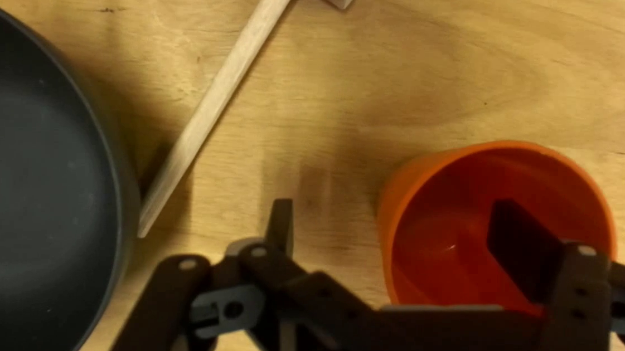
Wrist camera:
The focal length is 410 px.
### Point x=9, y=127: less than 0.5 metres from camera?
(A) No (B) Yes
B

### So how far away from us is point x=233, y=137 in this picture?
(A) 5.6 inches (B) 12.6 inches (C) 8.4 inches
C

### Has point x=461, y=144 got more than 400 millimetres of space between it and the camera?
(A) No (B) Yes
A

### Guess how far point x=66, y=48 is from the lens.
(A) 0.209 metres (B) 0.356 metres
A

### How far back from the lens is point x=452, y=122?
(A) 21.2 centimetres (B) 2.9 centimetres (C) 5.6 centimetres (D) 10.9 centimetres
A

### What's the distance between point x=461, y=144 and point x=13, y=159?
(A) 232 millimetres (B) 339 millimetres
A

